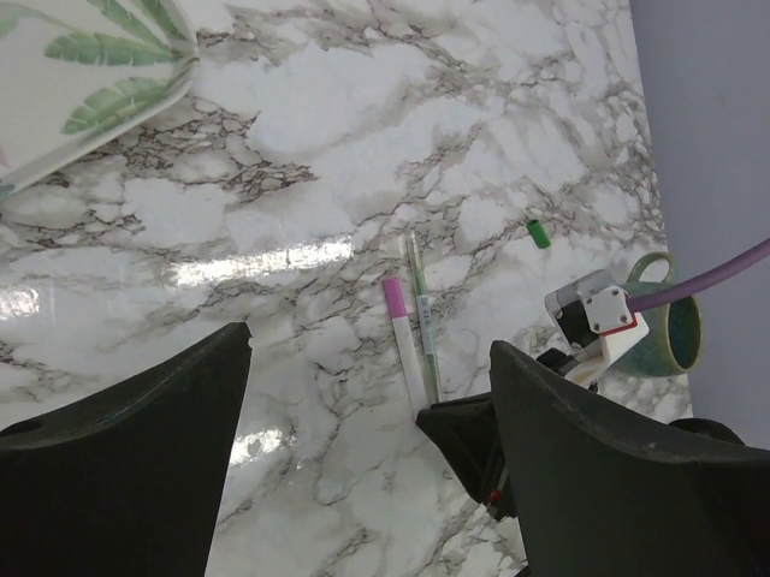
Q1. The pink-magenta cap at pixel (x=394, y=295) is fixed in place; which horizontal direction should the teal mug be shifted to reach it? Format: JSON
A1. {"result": "left"}

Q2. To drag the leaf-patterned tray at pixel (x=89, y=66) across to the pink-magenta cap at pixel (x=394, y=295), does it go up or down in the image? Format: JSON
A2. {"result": "down"}

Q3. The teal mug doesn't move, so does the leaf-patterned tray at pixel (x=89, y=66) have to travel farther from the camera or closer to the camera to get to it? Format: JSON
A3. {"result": "farther"}

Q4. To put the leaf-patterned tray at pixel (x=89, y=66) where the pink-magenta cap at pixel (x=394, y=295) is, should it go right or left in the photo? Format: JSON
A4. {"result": "right"}

